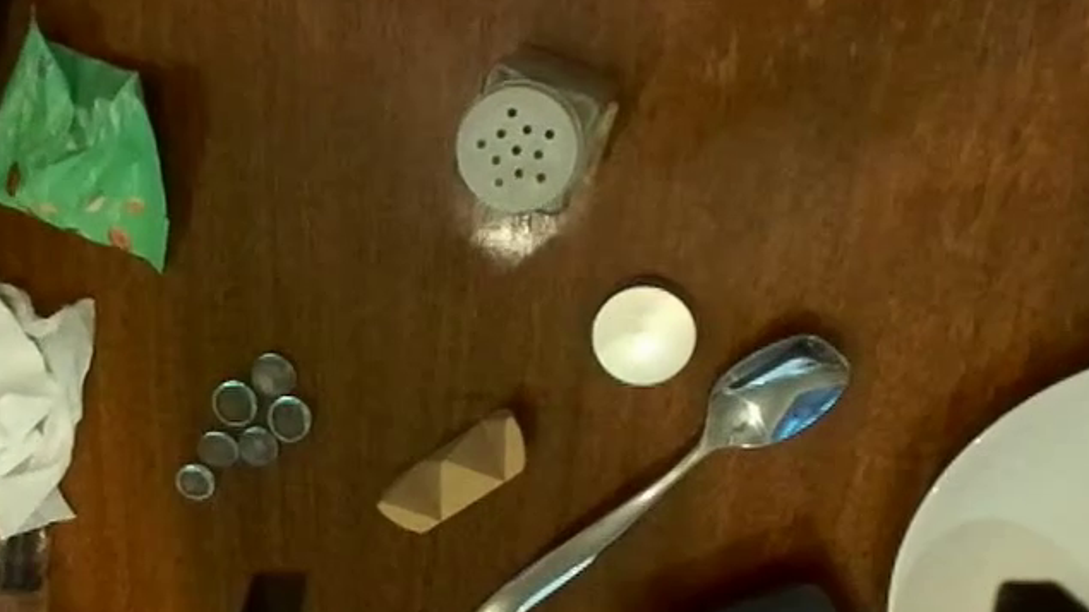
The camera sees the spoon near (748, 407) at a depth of 0.503 metres.
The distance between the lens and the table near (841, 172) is 0.482 metres.
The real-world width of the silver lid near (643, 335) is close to 0.042 metres.
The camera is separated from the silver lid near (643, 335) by 0.511 metres.
